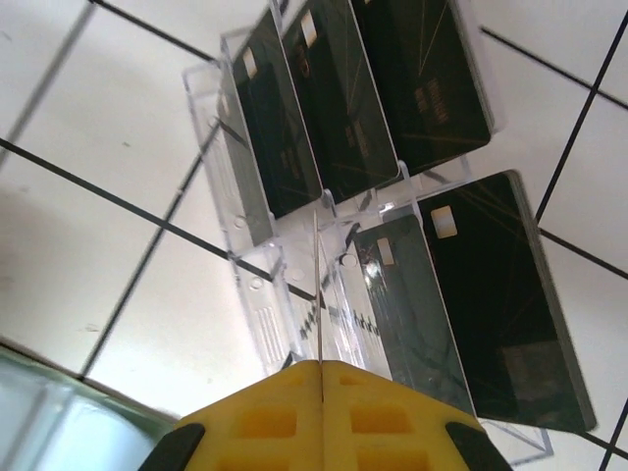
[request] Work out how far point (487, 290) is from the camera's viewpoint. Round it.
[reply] approximately 5 inches
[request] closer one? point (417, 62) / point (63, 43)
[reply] point (417, 62)
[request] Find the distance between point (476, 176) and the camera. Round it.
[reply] approximately 9 inches
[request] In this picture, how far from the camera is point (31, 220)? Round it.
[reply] approximately 9 inches
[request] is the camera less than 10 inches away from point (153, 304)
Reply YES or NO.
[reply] YES
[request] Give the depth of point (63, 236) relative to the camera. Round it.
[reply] approximately 9 inches
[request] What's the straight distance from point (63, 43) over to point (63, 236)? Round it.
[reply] approximately 4 inches
